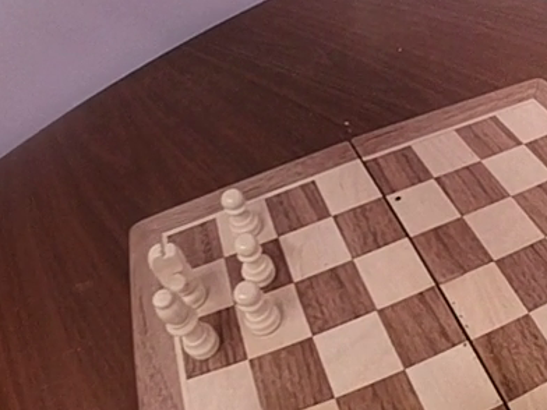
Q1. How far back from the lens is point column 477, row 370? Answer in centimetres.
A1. Relative to the camera, point column 477, row 370 sits at a depth of 16.4 centimetres.

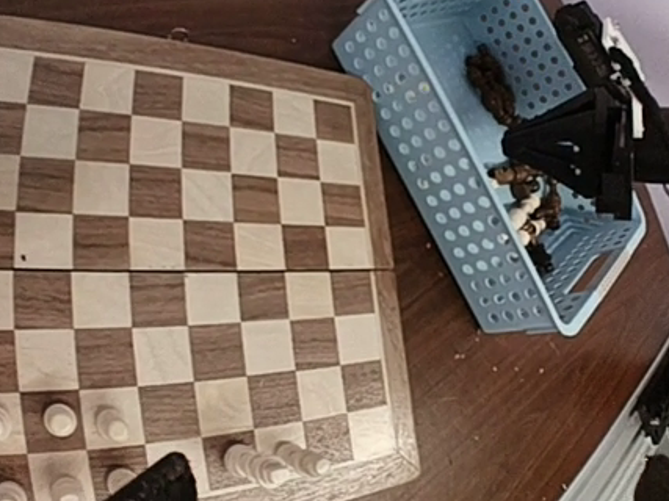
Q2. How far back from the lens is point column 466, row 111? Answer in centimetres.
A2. Relative to the camera, point column 466, row 111 sits at a depth of 46.9 centimetres.

